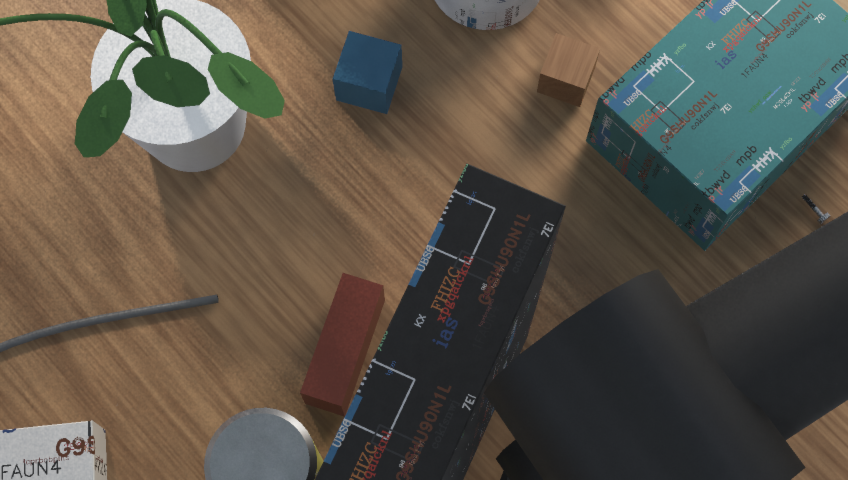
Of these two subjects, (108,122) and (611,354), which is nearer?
(611,354)

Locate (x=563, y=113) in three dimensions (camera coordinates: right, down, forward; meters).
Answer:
(0.101, -0.091, 1.001)

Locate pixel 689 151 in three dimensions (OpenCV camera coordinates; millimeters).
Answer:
(174, -58, 908)

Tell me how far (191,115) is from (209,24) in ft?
0.215

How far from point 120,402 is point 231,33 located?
26.0 centimetres

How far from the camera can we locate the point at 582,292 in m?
0.962

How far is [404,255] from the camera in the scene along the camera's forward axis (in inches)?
38.21

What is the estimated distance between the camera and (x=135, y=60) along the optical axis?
912mm

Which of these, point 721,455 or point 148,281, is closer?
point 721,455

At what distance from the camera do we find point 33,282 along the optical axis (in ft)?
3.168

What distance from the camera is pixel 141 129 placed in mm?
897

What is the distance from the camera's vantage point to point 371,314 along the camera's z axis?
3.009 feet

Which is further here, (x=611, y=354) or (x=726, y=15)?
(x=726, y=15)

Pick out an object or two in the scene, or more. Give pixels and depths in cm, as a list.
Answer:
- block [568, 70]: 97.5 cm

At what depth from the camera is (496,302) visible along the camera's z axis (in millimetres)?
667

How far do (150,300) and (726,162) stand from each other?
0.402 meters

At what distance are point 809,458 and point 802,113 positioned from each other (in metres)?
0.230

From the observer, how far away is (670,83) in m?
0.922
